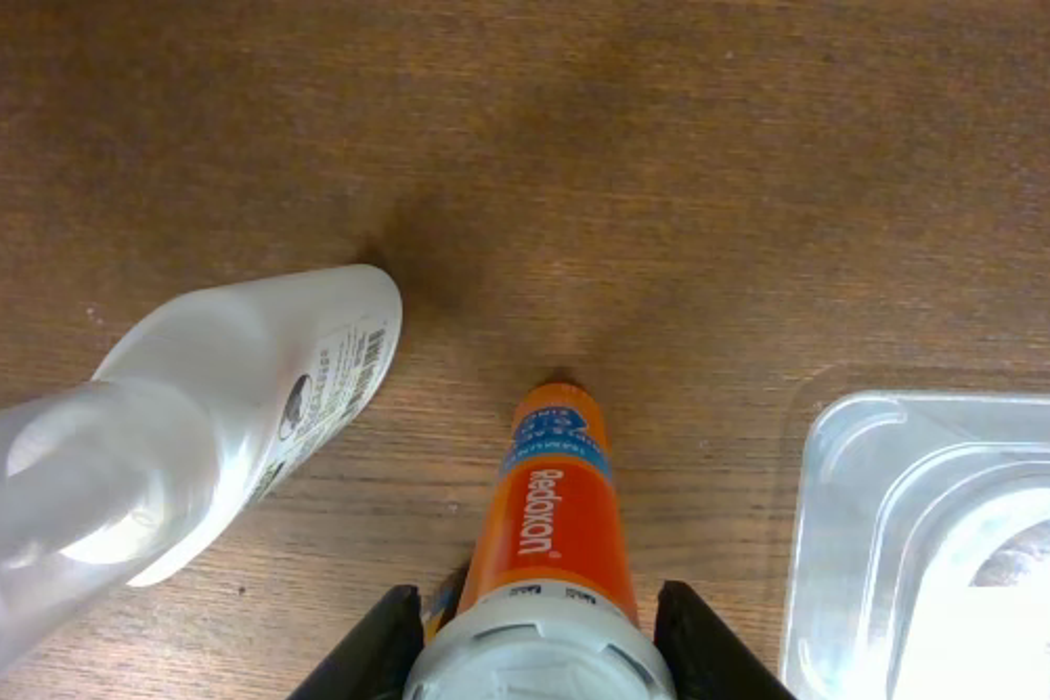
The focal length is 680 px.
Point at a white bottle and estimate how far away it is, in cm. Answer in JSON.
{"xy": [63, 499], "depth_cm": 8.6}
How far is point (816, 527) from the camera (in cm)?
21.2
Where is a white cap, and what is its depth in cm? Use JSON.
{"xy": [537, 677], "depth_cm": 7.9}
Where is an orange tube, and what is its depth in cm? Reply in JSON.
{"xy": [552, 537], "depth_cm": 10.5}
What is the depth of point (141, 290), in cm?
21.2
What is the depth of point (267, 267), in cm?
20.7
